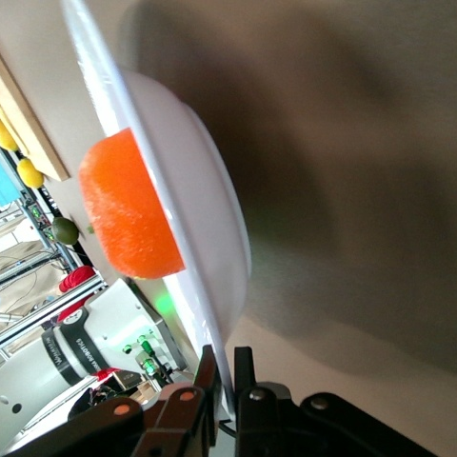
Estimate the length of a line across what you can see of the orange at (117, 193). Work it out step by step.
Real span ≈ 6.5 cm
Edge pixels: (97, 143), (151, 278)
Span in the image = sqrt((151 - 97)^2 + (278 - 143)^2) = 145 px
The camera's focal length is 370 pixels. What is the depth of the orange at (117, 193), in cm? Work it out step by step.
Depth = focal length * real span / span in the image = 370 * 6.5 / 145 = 16.6 cm
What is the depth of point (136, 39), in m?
0.209
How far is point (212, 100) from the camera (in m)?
0.179
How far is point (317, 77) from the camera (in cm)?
12.6
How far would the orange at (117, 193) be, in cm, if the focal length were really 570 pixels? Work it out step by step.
Depth = focal length * real span / span in the image = 570 * 6.5 / 145 = 25.6 cm
